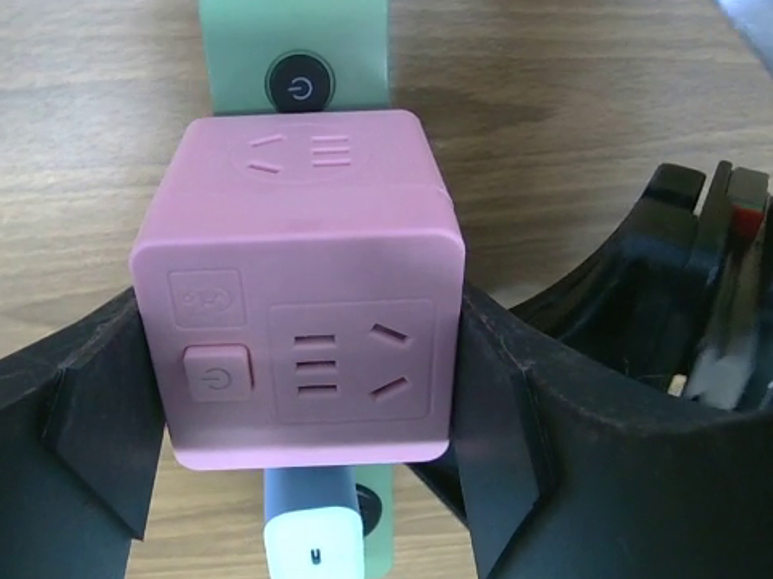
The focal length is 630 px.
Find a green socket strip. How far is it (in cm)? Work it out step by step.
Position in the image: (292, 23)
Edges: (203, 29), (387, 21)
Size in pixels = sqrt((387 - 203)^2 + (29 - 21)^2) = 184 px
True size ≈ 4.7 cm
Distance = focal length * true size / size in pixels = 630 * 4.7 / 184 = 16.1 cm
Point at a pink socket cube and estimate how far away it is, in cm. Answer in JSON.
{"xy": [300, 252], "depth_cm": 11.1}
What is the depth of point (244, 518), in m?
0.282
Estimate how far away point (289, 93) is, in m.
0.166
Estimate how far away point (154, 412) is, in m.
0.125
